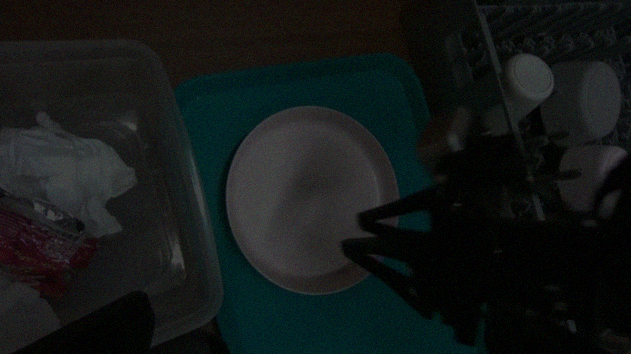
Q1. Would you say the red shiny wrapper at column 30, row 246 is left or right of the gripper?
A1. Left

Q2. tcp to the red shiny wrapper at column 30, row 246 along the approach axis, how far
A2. 4.6 inches

